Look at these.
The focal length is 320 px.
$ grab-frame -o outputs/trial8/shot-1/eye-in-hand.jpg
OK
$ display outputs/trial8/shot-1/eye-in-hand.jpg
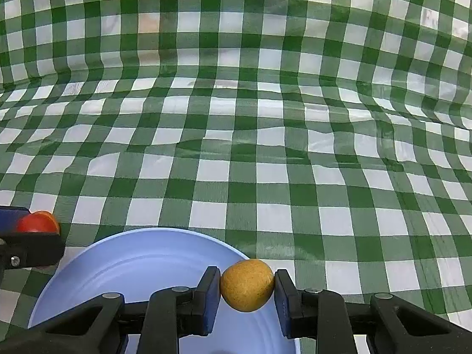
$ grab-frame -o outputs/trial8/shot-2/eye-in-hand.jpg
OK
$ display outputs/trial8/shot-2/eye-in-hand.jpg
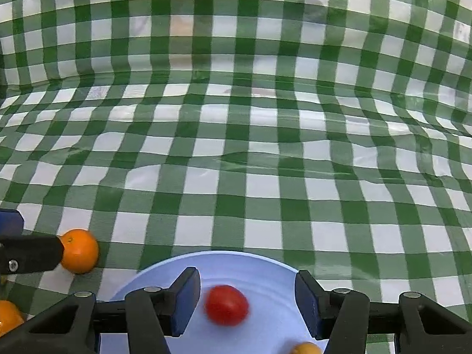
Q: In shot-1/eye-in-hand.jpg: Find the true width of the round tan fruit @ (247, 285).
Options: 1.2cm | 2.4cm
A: 2.4cm
